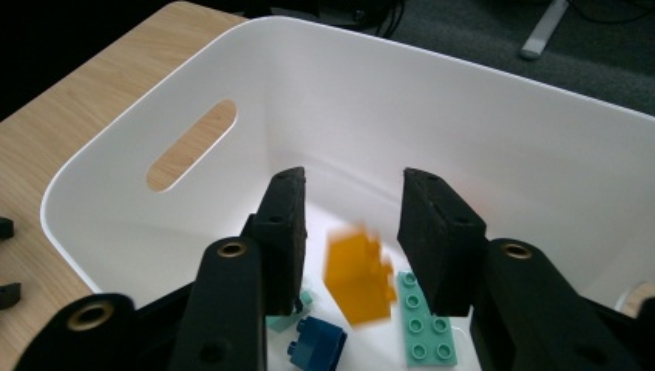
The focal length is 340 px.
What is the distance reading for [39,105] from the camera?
449 millimetres

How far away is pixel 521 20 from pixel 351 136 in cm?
155.7

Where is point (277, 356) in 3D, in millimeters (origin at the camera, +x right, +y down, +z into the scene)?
(-35, 121, 236)

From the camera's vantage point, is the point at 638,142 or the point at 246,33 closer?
the point at 638,142

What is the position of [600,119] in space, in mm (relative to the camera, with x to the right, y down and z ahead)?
(124, -30, 151)

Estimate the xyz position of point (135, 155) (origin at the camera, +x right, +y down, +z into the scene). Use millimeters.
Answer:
(-113, -18, 197)

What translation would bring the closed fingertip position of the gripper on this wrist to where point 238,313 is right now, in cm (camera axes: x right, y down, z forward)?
(-2.3, 1.4, -5.9)

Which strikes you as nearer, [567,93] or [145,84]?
[567,93]

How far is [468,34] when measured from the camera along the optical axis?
1415 mm

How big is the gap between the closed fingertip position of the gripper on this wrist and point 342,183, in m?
0.196

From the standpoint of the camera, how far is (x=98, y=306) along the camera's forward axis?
0.058 meters

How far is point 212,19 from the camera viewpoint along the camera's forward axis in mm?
513

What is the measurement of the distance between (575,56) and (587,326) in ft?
5.250

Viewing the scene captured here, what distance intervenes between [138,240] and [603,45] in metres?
1.691

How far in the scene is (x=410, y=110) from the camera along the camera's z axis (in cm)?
21.4

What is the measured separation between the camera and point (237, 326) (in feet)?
0.167

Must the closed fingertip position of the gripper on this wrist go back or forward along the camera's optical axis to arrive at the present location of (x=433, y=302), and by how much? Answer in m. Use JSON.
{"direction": "back", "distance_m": 0.033}

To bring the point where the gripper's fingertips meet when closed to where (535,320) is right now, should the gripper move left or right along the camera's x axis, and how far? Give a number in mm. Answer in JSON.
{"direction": "right", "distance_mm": 24}

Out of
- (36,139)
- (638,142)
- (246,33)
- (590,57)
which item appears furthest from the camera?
(590,57)

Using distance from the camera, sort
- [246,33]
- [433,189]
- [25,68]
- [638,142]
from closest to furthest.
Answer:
[433,189] → [638,142] → [246,33] → [25,68]

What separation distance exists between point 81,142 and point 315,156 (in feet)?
0.974

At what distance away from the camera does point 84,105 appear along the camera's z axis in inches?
17.23

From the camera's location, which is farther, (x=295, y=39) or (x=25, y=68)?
(x=25, y=68)

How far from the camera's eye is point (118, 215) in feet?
0.651

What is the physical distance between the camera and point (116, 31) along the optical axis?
0.713 meters

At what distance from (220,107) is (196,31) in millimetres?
182

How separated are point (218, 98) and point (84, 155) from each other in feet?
0.291
